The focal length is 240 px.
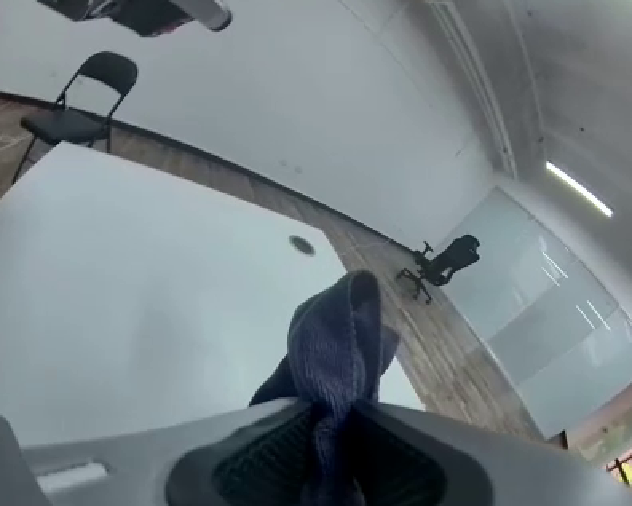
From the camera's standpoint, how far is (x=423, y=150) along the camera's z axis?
3111 millimetres

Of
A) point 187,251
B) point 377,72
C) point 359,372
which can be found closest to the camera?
point 359,372

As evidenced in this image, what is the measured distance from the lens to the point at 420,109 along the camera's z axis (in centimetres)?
269.0

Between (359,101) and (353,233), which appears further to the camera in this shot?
(353,233)

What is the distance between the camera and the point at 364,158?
2.96 metres

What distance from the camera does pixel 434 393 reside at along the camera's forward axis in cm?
158.5

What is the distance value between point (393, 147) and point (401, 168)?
364 mm

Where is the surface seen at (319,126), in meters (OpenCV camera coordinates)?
(0.032, -1.399, 2.554)

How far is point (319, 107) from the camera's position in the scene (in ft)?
7.92

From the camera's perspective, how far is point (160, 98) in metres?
1.85

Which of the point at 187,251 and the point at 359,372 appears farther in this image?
the point at 187,251

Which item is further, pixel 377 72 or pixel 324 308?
pixel 377 72

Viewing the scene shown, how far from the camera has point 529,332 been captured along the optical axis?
9.279 feet

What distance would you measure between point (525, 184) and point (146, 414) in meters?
5.22

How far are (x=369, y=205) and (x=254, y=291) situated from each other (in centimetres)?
336.1

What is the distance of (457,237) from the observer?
4181 mm

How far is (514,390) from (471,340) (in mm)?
1159

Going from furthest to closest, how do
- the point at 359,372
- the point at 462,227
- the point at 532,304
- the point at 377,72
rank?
the point at 462,227
the point at 532,304
the point at 377,72
the point at 359,372

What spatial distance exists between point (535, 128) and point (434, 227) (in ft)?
7.93

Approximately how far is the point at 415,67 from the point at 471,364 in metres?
3.61

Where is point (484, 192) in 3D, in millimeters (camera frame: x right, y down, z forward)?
(3173, -1241, 3972)

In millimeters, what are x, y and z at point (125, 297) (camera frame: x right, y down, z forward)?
(-185, 38, 198)

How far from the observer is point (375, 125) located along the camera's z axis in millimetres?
2704
